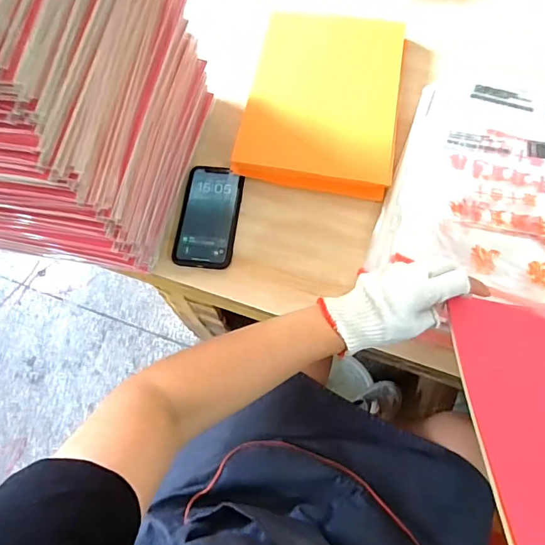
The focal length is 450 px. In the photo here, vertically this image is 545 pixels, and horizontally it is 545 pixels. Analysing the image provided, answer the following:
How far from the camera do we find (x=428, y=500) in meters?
0.535

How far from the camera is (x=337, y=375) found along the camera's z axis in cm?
108.4

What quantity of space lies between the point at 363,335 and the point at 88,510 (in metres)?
0.273

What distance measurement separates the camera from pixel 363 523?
0.506 meters

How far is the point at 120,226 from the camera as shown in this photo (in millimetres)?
446

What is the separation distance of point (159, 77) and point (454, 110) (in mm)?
416

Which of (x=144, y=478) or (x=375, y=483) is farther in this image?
(x=375, y=483)

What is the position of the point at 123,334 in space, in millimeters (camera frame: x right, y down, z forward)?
(-459, 190, 1380)

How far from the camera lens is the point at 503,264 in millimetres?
574

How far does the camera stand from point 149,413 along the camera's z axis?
0.336 m

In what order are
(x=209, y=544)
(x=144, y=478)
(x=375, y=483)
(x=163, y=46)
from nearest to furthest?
(x=144, y=478)
(x=209, y=544)
(x=163, y=46)
(x=375, y=483)

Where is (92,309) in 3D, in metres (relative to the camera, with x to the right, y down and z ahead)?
(-0.563, 0.116, 1.406)

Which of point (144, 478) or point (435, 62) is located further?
point (435, 62)

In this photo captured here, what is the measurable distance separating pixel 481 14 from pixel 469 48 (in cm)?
8.2

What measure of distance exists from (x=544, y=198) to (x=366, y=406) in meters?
0.574

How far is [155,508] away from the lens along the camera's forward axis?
0.472 m

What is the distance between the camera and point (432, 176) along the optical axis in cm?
60.0

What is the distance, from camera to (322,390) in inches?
24.10

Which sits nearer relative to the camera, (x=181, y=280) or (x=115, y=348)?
(x=181, y=280)

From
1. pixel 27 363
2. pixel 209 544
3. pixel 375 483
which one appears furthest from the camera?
pixel 27 363

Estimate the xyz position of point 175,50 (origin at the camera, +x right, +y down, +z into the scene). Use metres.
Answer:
(-0.111, -0.255, 0.517)

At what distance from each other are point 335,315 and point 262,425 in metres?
0.219

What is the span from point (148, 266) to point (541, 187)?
525mm
